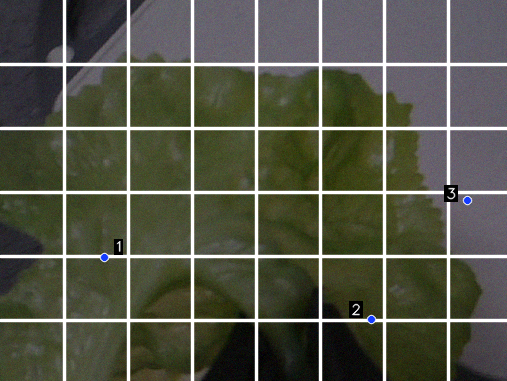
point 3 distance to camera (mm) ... 289
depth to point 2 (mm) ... 128
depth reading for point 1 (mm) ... 134
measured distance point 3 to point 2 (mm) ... 182
